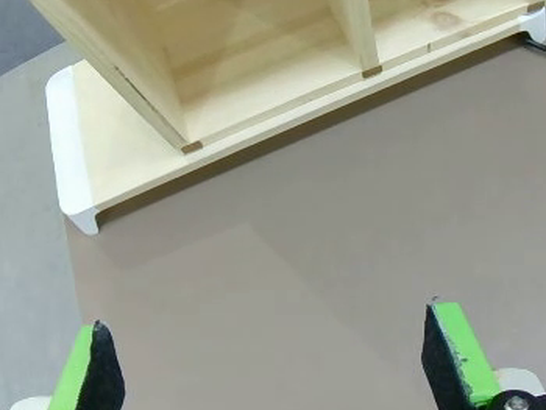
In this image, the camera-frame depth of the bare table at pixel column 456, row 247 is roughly 52 cm.
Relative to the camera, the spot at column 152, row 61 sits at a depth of 51 cm.
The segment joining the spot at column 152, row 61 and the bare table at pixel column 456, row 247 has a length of 34 cm.
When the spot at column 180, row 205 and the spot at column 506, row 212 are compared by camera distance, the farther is the spot at column 180, row 205.
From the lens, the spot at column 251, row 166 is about 60 cm away.
